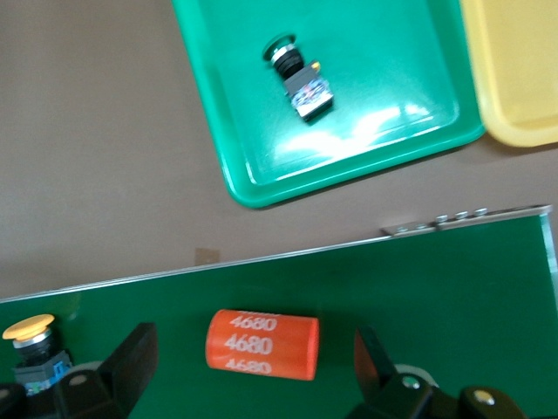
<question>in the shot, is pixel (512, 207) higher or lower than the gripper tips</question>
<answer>higher</answer>
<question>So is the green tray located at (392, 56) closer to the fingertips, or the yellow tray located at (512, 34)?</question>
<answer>green tray</answer>
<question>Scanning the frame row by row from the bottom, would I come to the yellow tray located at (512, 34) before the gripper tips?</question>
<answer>no</answer>
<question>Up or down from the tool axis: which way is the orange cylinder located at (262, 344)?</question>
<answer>down</answer>
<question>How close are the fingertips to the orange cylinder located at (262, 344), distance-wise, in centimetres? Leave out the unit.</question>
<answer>9.4</answer>
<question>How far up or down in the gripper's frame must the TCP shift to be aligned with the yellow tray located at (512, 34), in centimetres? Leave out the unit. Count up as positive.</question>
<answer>20.1</answer>
